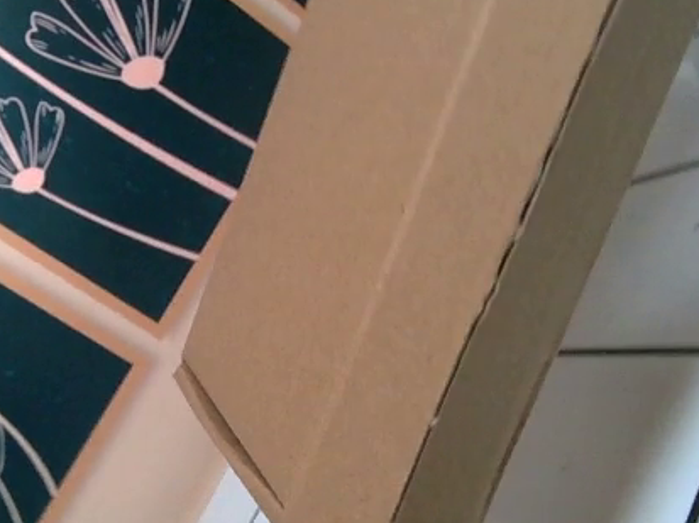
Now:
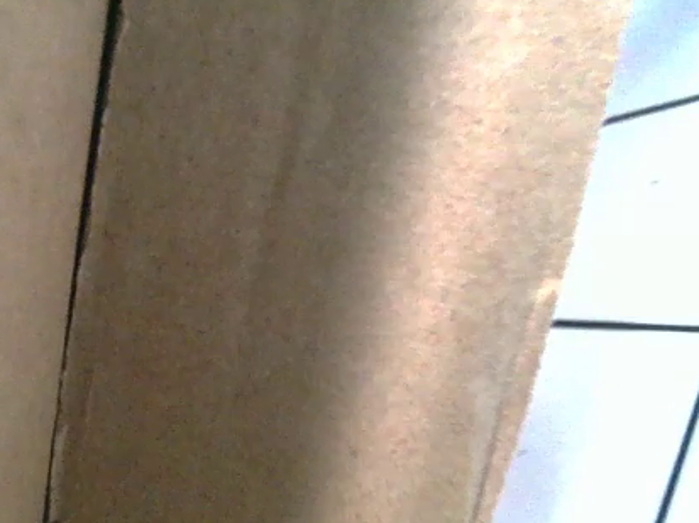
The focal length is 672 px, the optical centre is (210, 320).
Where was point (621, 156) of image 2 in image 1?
[669, 204]
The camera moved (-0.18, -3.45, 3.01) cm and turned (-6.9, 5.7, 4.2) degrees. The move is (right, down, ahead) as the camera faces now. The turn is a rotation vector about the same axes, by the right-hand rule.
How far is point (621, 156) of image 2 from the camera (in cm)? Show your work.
Match in image 1: (669, 204)
Lens distortion: small
With the camera's turn undone = (669, 204) rotated by (6.9, -5.7, -4.2) degrees = (577, 98)
Disparity in y = 98 - 156 = -58 px
Pixels from centre = 98 - 320 = -222 px
Depth = (focal length * move down - pixels from centre * move ahead) / disparity = (672 * (-3.45) - (-222) * 3.01) / (-58) = (-2318.4 - (-668.22)) / (-58) = -1650.18 / (-58) = 28.5 cm
